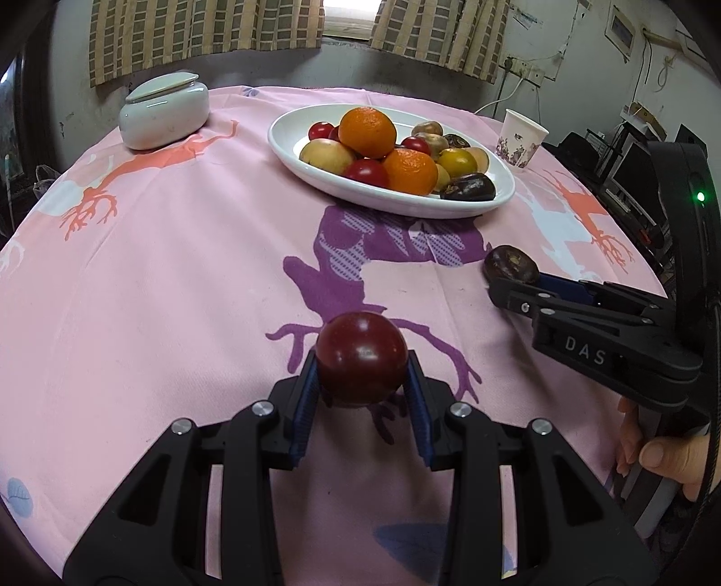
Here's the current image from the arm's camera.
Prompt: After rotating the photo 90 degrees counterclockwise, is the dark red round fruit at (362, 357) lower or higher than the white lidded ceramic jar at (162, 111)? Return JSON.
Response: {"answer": "higher"}

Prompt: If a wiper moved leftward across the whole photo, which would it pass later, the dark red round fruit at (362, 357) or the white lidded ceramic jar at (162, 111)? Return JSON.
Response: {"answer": "the white lidded ceramic jar"}

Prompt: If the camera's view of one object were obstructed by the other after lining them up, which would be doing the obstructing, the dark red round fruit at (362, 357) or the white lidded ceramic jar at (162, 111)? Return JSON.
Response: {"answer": "the dark red round fruit"}

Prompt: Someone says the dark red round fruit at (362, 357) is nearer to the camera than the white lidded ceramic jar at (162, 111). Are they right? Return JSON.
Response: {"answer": "yes"}

